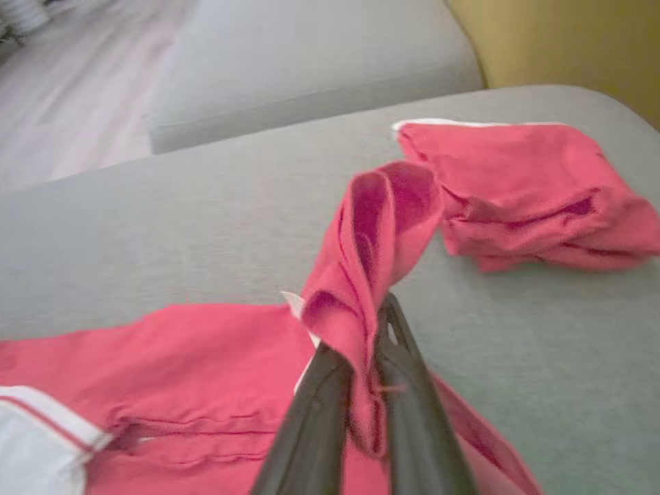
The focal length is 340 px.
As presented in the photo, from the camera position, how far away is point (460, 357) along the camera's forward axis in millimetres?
200

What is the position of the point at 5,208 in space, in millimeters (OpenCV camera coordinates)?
(-387, -46, 430)

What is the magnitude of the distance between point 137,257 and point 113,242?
0.04m

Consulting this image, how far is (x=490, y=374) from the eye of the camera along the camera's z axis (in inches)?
7.53

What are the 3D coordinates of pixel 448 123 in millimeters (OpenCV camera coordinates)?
(99, -104, 283)

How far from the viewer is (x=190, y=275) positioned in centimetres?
28.0

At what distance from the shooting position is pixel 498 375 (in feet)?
0.62

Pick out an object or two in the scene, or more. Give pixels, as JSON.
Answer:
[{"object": "garment", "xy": [368, 241]}]

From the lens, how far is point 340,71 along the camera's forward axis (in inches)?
20.41

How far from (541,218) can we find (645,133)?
23.5 centimetres

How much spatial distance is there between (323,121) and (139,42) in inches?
79.50

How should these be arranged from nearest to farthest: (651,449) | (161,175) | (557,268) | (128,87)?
(651,449), (557,268), (161,175), (128,87)

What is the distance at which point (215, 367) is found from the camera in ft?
0.71

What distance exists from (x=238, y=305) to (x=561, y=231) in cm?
21.3

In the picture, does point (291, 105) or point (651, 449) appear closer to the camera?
point (651, 449)

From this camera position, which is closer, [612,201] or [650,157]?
[612,201]

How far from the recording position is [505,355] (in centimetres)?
19.6

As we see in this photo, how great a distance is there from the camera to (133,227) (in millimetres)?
336
